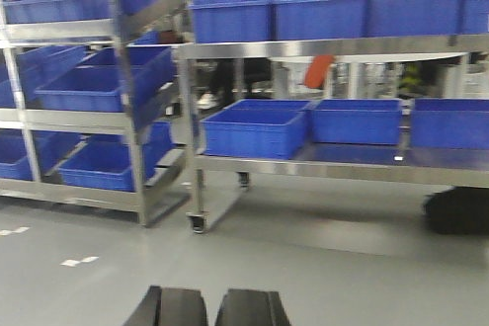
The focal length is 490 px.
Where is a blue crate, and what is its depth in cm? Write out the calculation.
Pixel: (300, 19)
Opposite edges: (276, 20), (365, 20)
Size in the image = 365 - 276 = 89 px
True size ~ 33.5 cm
Distance from the camera = focal length * true size / size in the image = 490 * 33.5 / 89 = 184.4 cm
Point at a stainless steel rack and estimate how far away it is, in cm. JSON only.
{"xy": [480, 168], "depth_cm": 182.7}
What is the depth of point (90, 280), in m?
1.96
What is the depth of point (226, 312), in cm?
10.8
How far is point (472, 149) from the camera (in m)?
2.04
